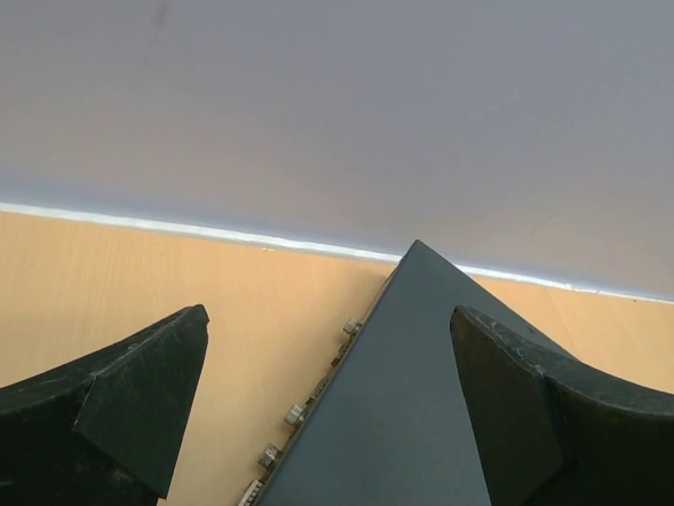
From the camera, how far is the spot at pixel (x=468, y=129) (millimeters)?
274 mm
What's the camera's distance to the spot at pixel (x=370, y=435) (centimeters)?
20.3 cm
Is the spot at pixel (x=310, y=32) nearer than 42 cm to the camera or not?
Yes
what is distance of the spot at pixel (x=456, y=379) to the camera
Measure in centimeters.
24.5 cm
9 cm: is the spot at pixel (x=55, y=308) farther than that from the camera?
Yes
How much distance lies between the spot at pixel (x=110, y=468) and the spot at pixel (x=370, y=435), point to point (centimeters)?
13.5 cm
